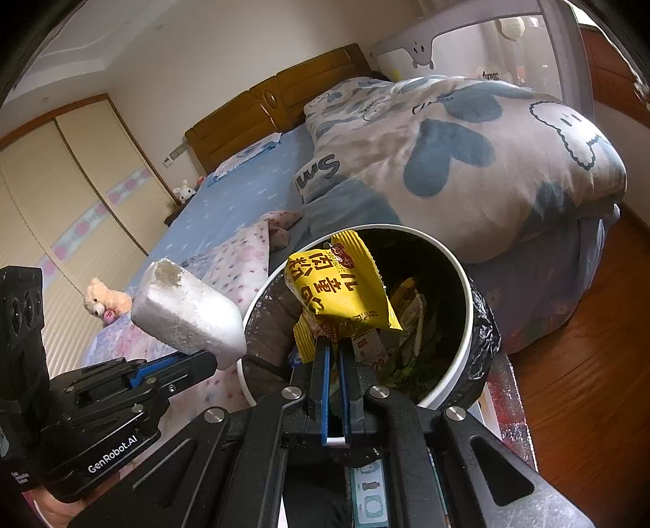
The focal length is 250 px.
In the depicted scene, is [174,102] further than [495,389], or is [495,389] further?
[174,102]

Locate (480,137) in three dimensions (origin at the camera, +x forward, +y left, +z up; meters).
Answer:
(0.233, -0.186, 0.176)

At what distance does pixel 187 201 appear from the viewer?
2.010 metres

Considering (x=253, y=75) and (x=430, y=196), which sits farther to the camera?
(x=253, y=75)

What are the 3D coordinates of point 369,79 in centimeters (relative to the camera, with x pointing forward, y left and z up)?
(147.3, -30.2, 155.0)

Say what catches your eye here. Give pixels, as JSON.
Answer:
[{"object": "wood floor", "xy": [577, 366]}]

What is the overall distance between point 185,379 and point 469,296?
0.188 meters

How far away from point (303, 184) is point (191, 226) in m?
0.969

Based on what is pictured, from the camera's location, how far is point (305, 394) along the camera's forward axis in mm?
79

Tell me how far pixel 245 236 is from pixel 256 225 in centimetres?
3.6

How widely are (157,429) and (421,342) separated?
19.8 cm

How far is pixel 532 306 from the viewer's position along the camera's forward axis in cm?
36.4

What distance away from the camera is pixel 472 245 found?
23.6 cm

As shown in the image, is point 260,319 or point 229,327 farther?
point 260,319

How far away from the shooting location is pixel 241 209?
2.826 feet

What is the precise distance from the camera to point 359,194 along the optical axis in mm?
298

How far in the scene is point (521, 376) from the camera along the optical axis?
1.738 ft

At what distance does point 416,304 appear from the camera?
0.205 metres
